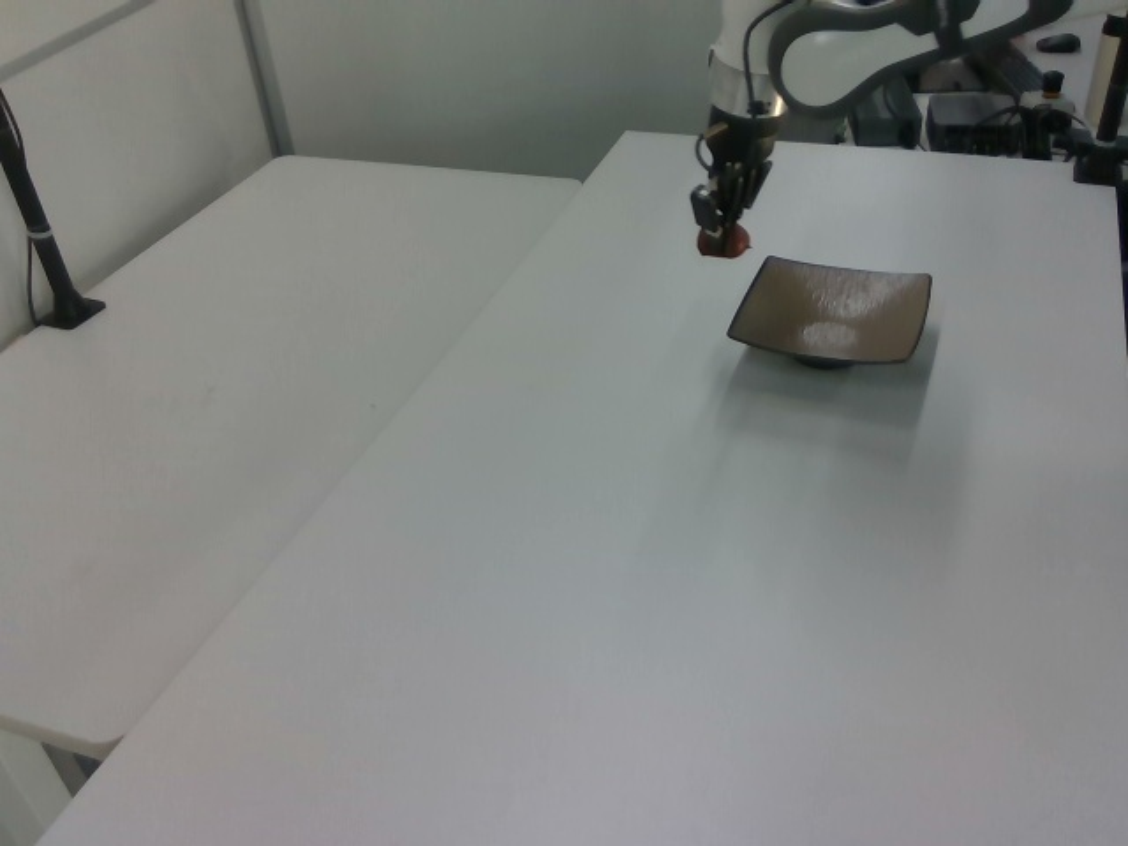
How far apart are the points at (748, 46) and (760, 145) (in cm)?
11.2
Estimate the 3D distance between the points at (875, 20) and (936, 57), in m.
0.06
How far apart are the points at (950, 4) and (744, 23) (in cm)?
21.4
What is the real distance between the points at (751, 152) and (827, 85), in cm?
18.5
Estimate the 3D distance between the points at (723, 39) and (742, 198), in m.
0.19
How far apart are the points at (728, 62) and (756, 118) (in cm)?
6.5
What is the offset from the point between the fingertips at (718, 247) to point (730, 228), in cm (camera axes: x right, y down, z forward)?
1.2, -2.0, -1.6
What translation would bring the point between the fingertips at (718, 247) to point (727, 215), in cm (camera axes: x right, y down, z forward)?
0.3, -2.8, -5.1
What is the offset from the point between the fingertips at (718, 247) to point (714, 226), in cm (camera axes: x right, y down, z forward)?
-1.3, -1.3, -6.3
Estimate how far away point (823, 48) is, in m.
0.95
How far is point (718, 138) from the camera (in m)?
1.15
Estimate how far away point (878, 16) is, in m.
0.93
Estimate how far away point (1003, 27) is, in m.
0.90
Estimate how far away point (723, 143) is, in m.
1.15
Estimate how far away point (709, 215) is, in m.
1.18
